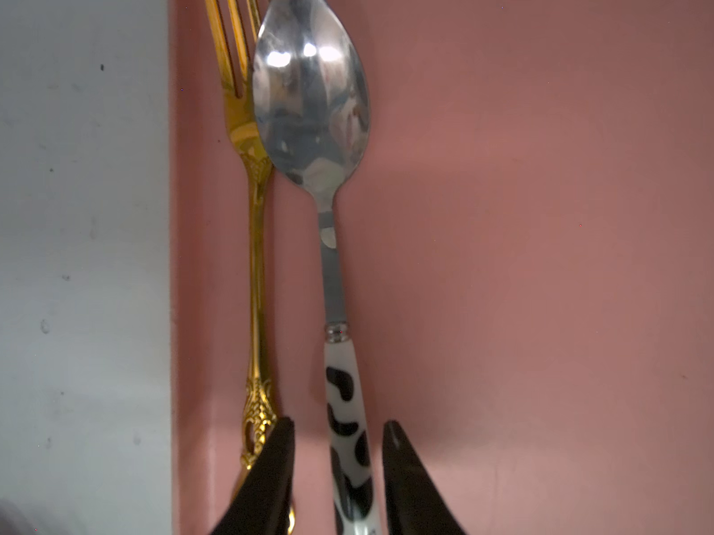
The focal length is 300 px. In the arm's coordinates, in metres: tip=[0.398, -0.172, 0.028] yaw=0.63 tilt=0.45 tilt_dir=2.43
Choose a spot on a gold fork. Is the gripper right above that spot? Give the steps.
Gold fork: at (261, 415)
Spot straight below the gripper: (341, 428)
Gap right in the picture ≈ -0.031 m
Gap up in the picture ≈ -0.003 m
Picture right, in the arm's axes = (cos(yaw), sin(yaw)) = (cos(0.63), sin(0.63)) = (0.808, 0.589)
Picture up, in the arm's axes = (-sin(yaw), cos(yaw)) = (-0.589, 0.808)
Move = gap right × picture right + gap up × picture up = -0.031 × (0.808, 0.589) + (-0.003) × (-0.589, 0.808) = (-0.023, -0.021) m
New position = tip + move = (0.398, -0.172) + (-0.023, -0.021) = (0.375, -0.193) m
Distance to move = √((-0.023)² + (-0.021)²) = 0.031 m
Lined up (within 0.02 m)? 0.031 ≥ 0.02, so no
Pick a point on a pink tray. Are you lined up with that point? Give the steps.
Pink tray: at (555, 205)
Spot straight below the gripper: (341, 428)
Gap right in the picture ≈ 0.068 m
Gap up in the picture ≈ 0.067 m
Picture right, in the arm's axes = (cos(yaw), sin(yaw)) = (cos(0.63), sin(0.63)) = (0.808, 0.589)
Picture up, in the arm's axes = (-sin(yaw), cos(yaw)) = (-0.589, 0.808)
Move = gap right × picture right + gap up × picture up = 0.068 × (0.808, 0.589) + 0.067 × (-0.589, 0.808) = (0.015, 0.094) m
New position = tip + move = (0.398, -0.172) + (0.015, 0.094) = (0.413, -0.078) m
Distance to move = √(0.015² + 0.094²) = 0.095 m
Lined up (within 0.02 m)? 0.095 ≥ 0.02, so no
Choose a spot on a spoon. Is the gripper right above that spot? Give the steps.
Spoon: at (311, 103)
Spot straight below the gripper: (341, 428)
Gap right in the picture ≈ -0.010 m
Gap up in the picture ≈ 0.097 m
Picture right, in the arm's axes = (cos(yaw), sin(yaw)) = (cos(0.63), sin(0.63)) = (0.808, 0.589)
Picture up, in the arm's axes = (-sin(yaw), cos(yaw)) = (-0.589, 0.808)
Move = gap right × picture right + gap up × picture up = -0.010 × (0.808, 0.589) + 0.097 × (-0.589, 0.808) = (-0.065, 0.072) m
New position = tip + move = (0.398, -0.172) + (-0.065, 0.072) = (0.333, -0.100) m
Distance to move = √((-0.065)² + 0.072²) = 0.097 m
Lined up (within 0.02 m)? 0.097 ≥ 0.02, so no
